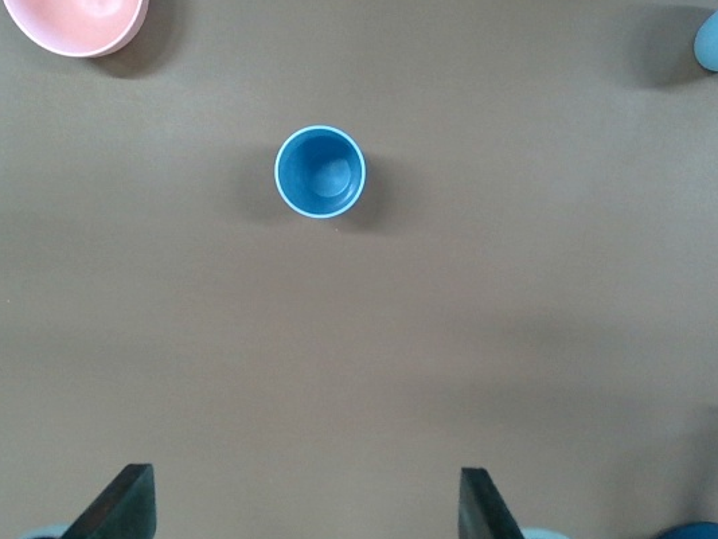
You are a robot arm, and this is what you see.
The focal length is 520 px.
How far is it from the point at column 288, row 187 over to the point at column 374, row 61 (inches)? About 6.8 inches.
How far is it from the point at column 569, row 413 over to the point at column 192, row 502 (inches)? About 18.3 inches.
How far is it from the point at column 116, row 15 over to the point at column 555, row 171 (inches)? About 18.6 inches.
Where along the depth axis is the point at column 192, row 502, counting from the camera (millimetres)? About 623 millimetres.
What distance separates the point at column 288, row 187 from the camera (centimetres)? About 47.0 centimetres.
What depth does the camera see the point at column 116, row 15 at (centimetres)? About 51.6 centimetres.
